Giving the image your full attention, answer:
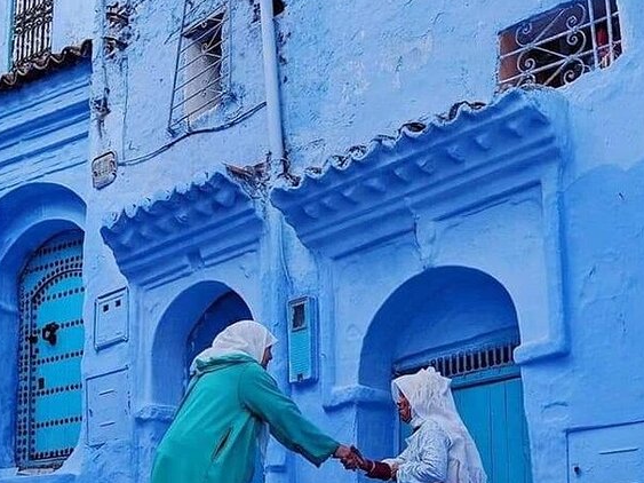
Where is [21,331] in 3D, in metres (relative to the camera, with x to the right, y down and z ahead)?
(-2.55, 0.76, 10.98)

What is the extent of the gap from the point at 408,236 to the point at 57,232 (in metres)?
4.61

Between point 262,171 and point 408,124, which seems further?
point 262,171

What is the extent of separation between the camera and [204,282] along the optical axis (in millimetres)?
8558

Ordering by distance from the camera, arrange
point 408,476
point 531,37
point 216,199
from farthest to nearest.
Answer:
point 216,199 → point 531,37 → point 408,476

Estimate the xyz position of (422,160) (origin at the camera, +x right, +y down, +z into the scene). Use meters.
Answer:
(0.53, -0.43, 6.89)

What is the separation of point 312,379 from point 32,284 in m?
4.25

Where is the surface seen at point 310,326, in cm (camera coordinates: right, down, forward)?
(-7, 50, 765)

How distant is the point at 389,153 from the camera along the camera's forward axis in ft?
23.1

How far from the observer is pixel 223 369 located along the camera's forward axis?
5.74 m

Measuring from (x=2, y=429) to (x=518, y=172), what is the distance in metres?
5.75

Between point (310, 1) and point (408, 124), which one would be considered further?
point (310, 1)

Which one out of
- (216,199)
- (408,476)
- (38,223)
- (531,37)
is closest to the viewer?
(408,476)

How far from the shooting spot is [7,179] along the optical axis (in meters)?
10.8

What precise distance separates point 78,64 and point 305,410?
13.1ft

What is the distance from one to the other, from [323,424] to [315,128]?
6.05 feet

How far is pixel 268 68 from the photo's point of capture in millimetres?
8338

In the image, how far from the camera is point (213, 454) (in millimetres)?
5538

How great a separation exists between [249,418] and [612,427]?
167 centimetres

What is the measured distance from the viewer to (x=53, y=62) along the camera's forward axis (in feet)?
33.6

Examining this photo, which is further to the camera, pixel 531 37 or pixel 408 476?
pixel 531 37

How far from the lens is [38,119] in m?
10.5

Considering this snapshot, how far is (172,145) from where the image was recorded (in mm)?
9138
